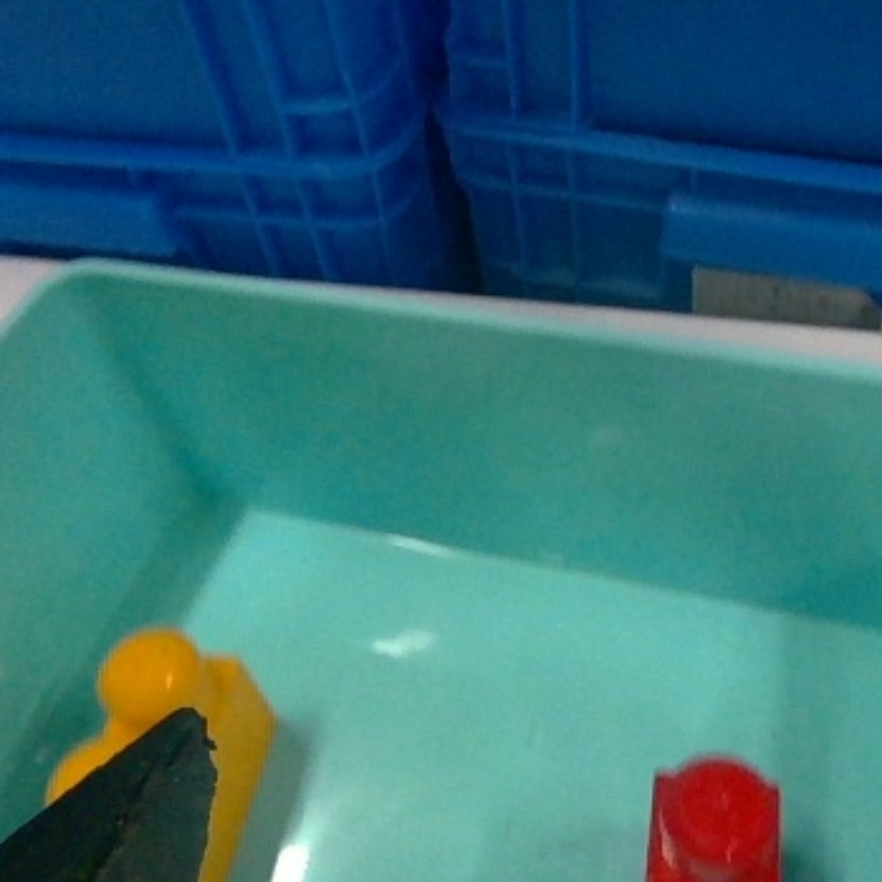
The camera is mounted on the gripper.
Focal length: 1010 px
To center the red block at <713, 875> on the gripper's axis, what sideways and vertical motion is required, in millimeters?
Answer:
Right: 29 millimeters, then down: 109 millimeters
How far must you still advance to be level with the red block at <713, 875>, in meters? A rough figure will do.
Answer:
About 0.08 meters
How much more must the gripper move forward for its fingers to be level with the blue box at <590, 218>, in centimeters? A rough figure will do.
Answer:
About 36 centimeters
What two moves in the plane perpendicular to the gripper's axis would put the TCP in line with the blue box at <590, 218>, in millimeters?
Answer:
Right: 8 millimeters, then down: 34 millimeters
